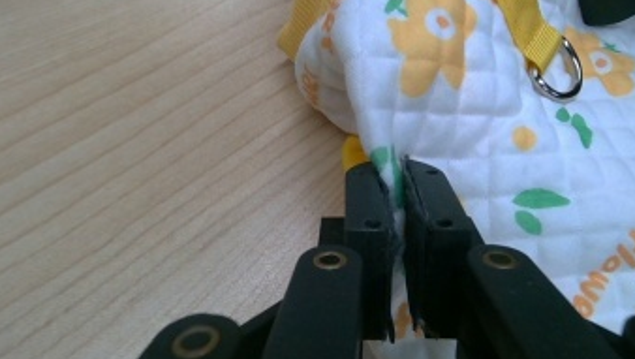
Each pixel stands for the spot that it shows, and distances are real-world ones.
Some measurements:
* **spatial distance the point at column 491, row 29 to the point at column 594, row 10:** 6.6cm
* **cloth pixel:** column 401, row 181
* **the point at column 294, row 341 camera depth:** 5.3cm
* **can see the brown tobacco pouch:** No
